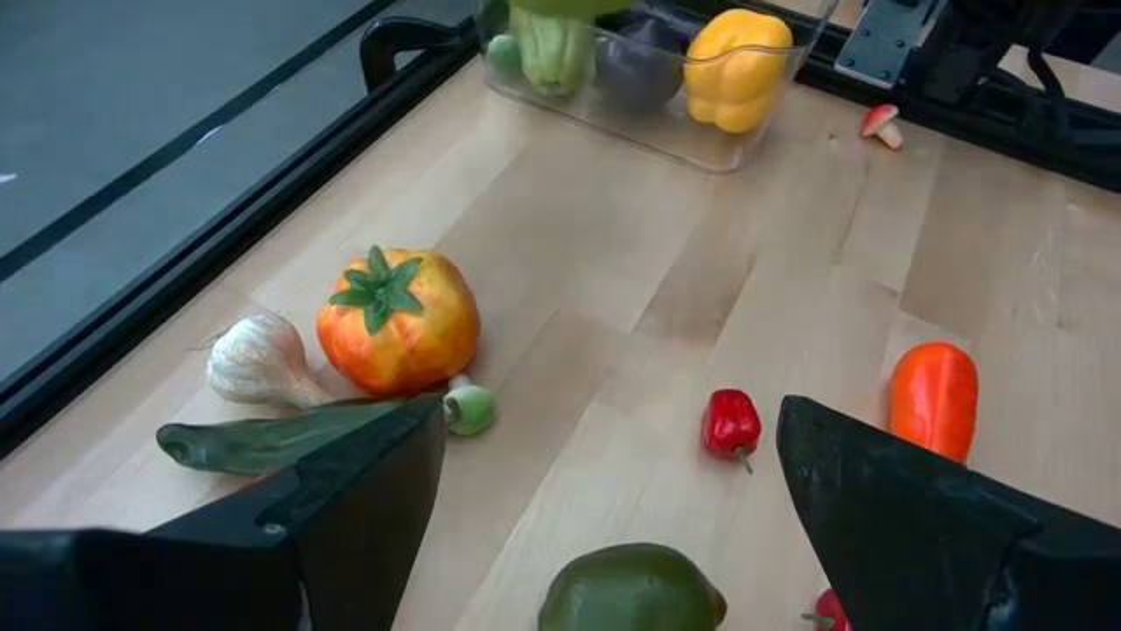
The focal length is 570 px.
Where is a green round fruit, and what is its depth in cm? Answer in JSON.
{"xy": [634, 589], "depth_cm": 22.4}
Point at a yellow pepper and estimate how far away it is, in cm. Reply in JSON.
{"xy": [736, 44], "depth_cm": 39.9}
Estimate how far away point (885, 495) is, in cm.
7.5
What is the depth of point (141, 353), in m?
0.320
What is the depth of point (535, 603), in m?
0.260
